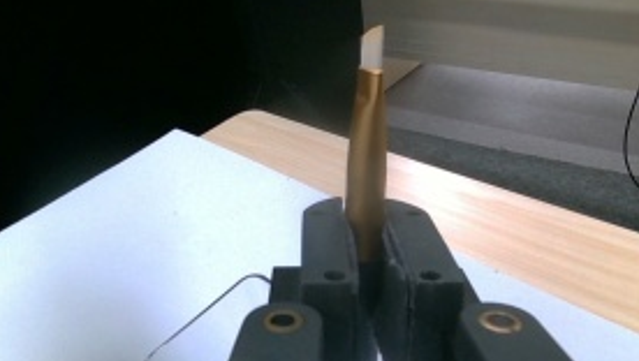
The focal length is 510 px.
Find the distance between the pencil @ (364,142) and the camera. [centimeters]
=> Depth: 9.6 cm.
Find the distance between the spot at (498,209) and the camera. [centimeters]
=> Depth: 40.0 cm.
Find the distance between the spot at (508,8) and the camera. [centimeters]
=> Depth: 134.0 cm.
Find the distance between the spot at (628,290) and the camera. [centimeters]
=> Depth: 31.6 cm.
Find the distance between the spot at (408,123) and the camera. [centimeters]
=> Depth: 181.1 cm.
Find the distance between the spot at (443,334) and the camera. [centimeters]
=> Depth: 7.8 cm.
